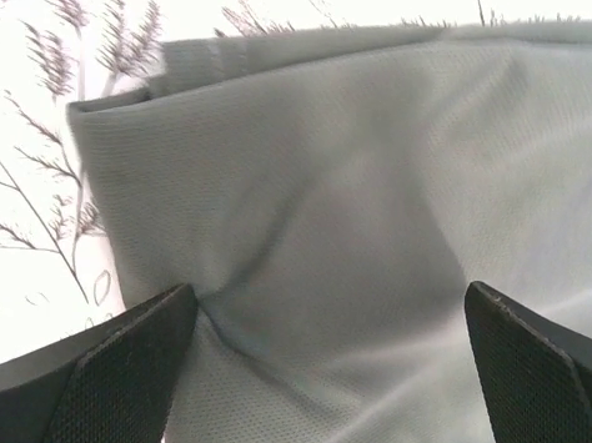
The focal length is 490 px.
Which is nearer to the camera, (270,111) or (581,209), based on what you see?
(270,111)

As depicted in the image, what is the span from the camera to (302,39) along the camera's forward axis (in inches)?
5.26

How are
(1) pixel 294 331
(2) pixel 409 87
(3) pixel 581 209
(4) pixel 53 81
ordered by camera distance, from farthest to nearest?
1. (3) pixel 581 209
2. (1) pixel 294 331
3. (2) pixel 409 87
4. (4) pixel 53 81

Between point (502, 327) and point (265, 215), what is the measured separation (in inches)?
2.87

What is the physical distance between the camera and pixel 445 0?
0.140 metres

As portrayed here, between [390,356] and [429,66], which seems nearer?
[429,66]

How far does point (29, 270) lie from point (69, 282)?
11 mm

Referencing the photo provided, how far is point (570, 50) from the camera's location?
0.155 meters

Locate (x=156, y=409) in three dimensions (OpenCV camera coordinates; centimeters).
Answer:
(-3.3, 4.5, 11.9)

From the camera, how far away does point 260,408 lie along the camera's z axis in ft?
0.534

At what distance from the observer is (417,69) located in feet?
0.462

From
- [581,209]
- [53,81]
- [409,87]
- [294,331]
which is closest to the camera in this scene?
[53,81]

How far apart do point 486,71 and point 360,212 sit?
5.9 cm

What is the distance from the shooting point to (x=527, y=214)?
175mm

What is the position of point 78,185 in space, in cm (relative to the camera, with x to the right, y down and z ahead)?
(-5.7, -1.0, 13.3)

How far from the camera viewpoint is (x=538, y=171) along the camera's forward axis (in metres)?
0.170

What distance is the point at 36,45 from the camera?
0.117 metres

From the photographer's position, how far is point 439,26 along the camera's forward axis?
143 millimetres

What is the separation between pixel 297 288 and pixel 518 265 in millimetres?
89

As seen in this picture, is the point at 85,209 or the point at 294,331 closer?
the point at 85,209

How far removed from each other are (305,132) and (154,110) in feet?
0.133

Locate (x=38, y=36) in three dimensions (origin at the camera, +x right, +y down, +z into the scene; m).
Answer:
(-0.059, -0.043, 0.117)

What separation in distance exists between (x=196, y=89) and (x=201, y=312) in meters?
0.069
